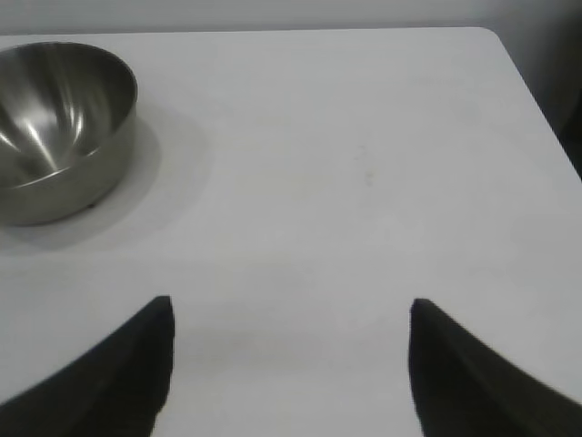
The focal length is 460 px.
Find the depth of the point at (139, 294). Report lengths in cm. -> Maybe 35.9 centimetres.
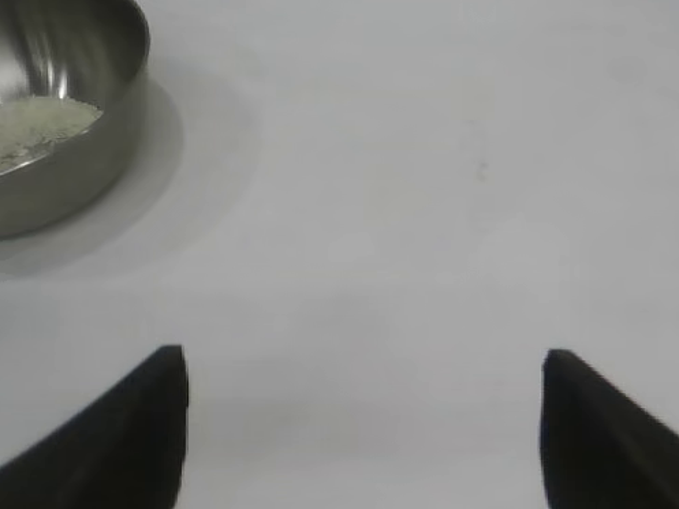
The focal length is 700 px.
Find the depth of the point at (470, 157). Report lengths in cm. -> Maybe 43.9 centimetres.
